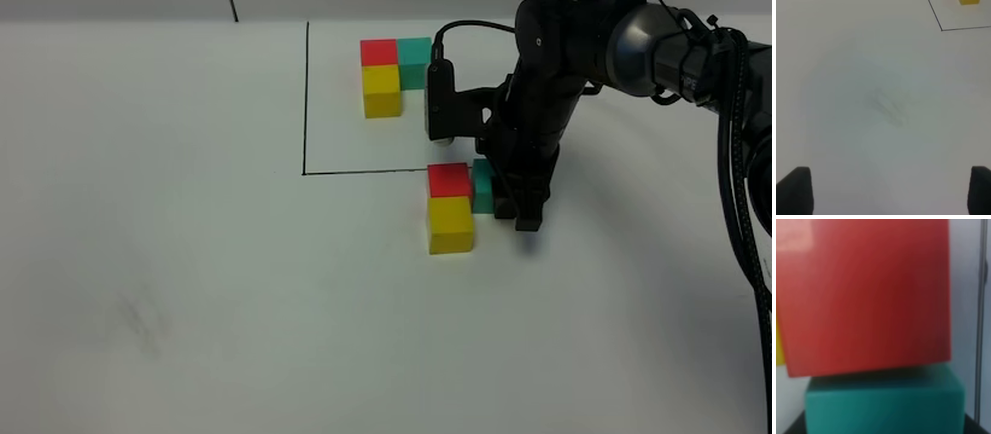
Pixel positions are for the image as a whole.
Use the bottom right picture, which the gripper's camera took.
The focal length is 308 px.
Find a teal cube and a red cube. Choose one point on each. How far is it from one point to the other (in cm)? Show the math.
Teal cube: at (883, 413), depth ~ 8.7 cm
Red cube: at (861, 290), depth ~ 7.7 cm
Gap in the image plane ~ 3.3 cm
Depth gap = 8.7 - 7.7 = 1.0 cm
Distance = sqrt(gap in the image plane**2 + depth gap**2) = sqrt(3.3**2 + 1.0**2) = 3.4 cm
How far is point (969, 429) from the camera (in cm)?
10.7
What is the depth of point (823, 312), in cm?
7.8
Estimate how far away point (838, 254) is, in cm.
7.4
